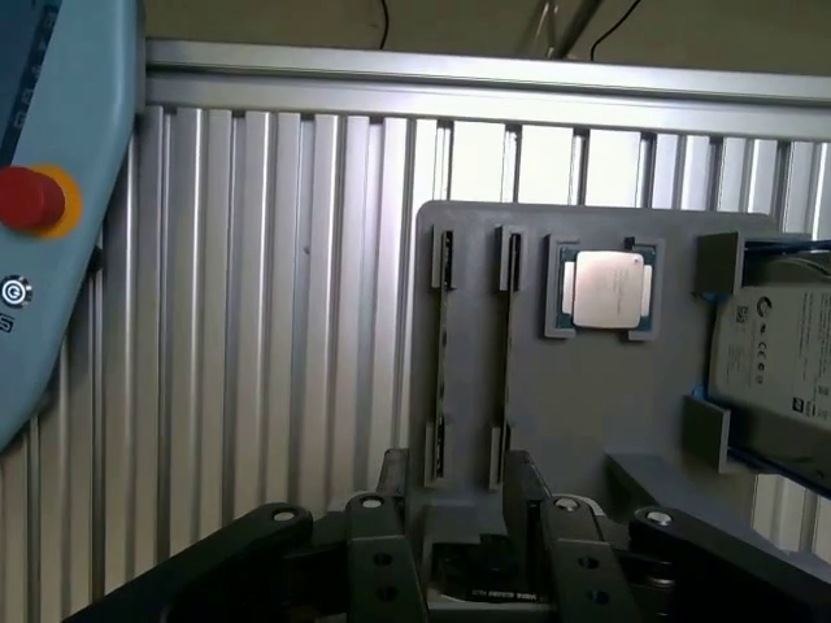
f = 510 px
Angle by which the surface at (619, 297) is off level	2 degrees
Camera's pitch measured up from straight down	2 degrees
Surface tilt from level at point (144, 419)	0 degrees
